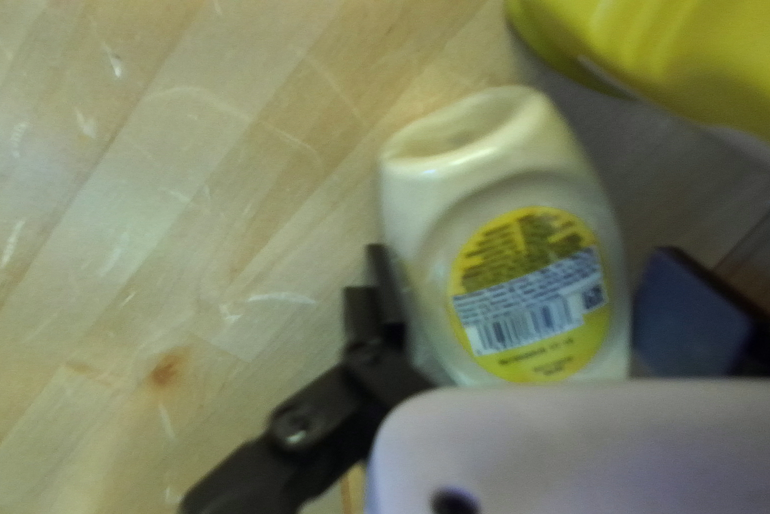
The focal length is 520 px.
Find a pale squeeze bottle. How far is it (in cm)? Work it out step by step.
Position in the image: (414, 223)
Edges: (392, 258), (616, 224)
Apparent size = √((616 − 392)² + (258 − 224)²) = 227 px
Real size ≈ 5.8 cm
Distance from the camera = focal length × real size ÷ apparent size = 520 × 5.8 ÷ 227 = 13.3 cm
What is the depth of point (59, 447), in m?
0.22
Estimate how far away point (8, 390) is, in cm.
20.0
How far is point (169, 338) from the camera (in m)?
0.19
